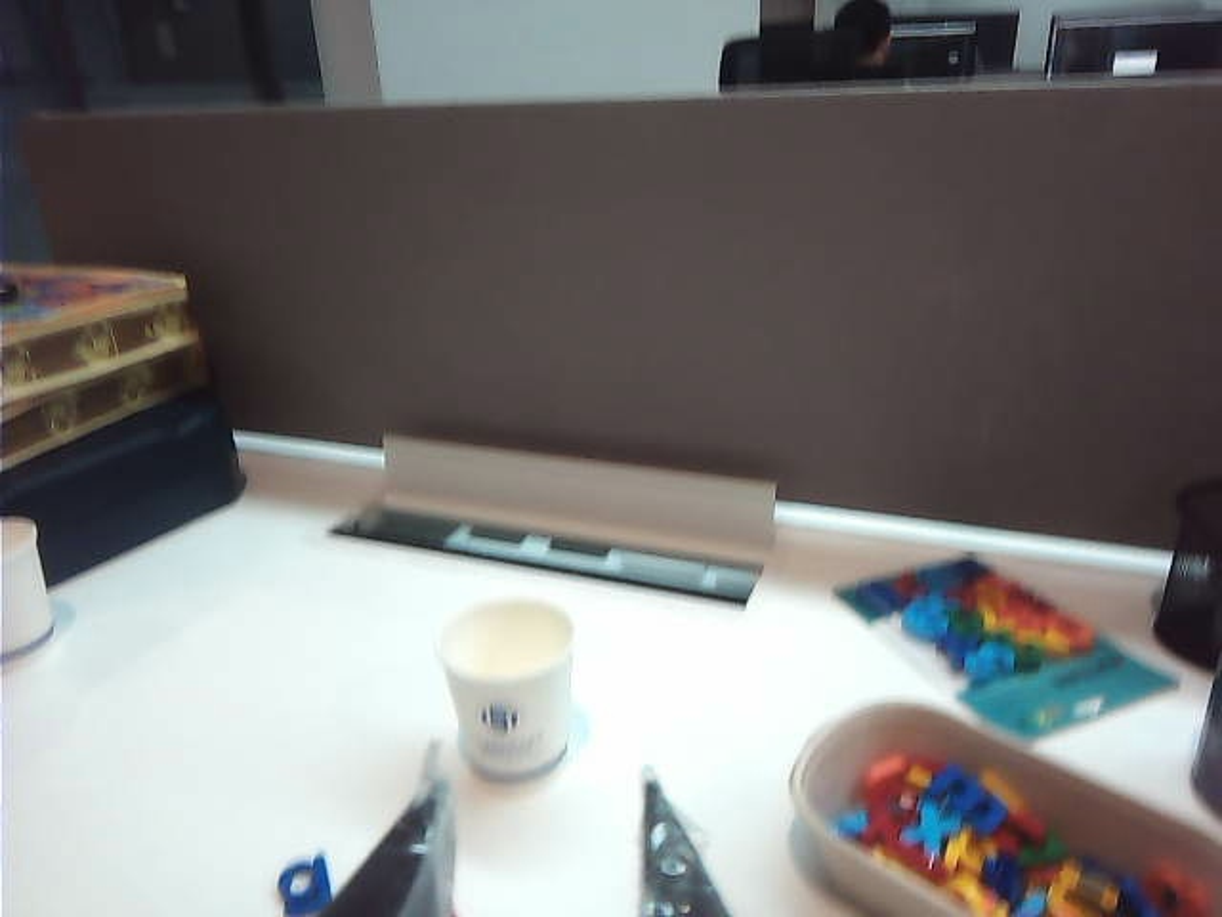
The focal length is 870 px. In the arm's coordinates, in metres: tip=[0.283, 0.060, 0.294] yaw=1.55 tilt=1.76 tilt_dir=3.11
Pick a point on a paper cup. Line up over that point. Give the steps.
Paper cup: pixel (506, 650)
Going straight down, the gripper lands: below the picture
Gap right in the picture: about -0.067 m
Gap up in the picture: about 0.338 m
Picture right, in the arm's axes = (cos(yaw), sin(yaw)) = (cos(1.55), sin(1.55)) = (0.021, 1.000)
Picture up, in the arm's axes = (-sin(yaw), cos(yaw)) = (-1.000, 0.021)
Move = gap right * picture right + gap up * picture up = -0.067 * (0.021, 1.000) + 0.338 * (-1.000, 0.021) = (-0.339, -0.060) m
New position = tip + move = (0.283, 0.060) + (-0.339, -0.060) = (-0.056, 0.000) m
Distance to move = sqrt((-0.339)^2 + (-0.060)^2) = 0.344 m
Lined up before moving (within 0.02 m)? 0.344 >= 0.02, so no
